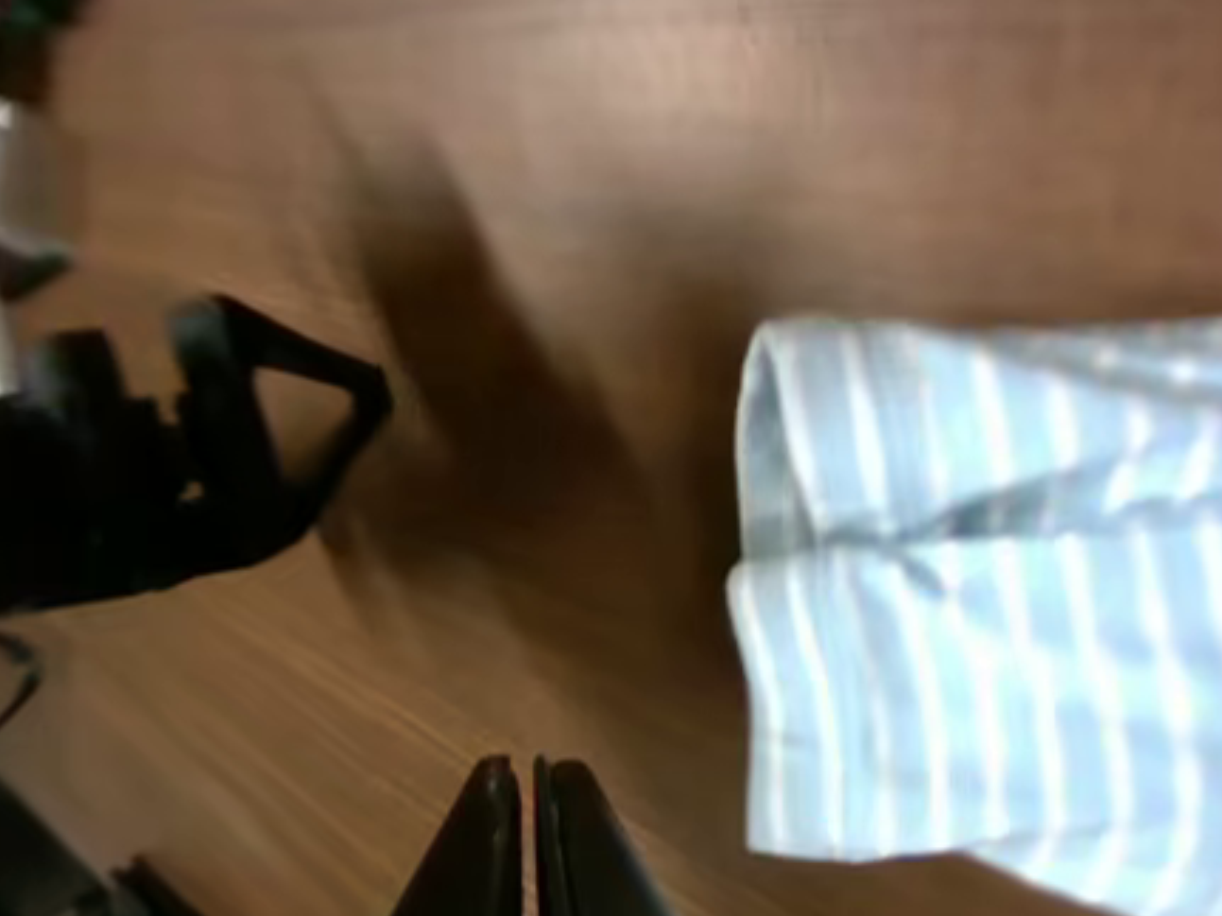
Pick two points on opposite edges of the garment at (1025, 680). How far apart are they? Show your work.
Real size: about 10.7 cm
Endpoints: (1015, 874), (1045, 330)
Size in the image = sqrt((1045 - 1015)^2 + (874 - 330)^2) = 545 px
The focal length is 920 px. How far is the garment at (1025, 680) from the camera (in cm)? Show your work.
Distance from the camera = focal length * real size / size in the image = 920 * 10.7 / 545 = 18.1 cm
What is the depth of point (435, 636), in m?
0.326
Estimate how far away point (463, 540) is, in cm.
30.7
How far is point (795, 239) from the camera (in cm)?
21.4
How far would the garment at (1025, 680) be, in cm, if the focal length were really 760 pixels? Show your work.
Distance from the camera = focal length * real size / size in the image = 760 * 10.7 / 545 = 14.9 cm
